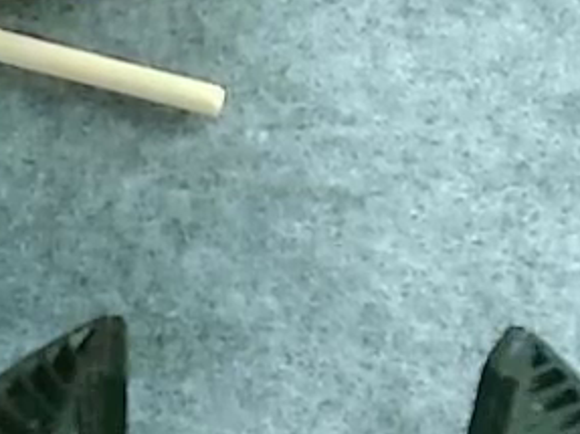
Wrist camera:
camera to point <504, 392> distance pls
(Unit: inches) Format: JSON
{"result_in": 4.9}
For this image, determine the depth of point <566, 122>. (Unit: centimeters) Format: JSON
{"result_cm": 18.9}
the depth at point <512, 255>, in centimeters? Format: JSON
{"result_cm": 17.8}
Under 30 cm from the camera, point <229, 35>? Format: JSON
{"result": true}
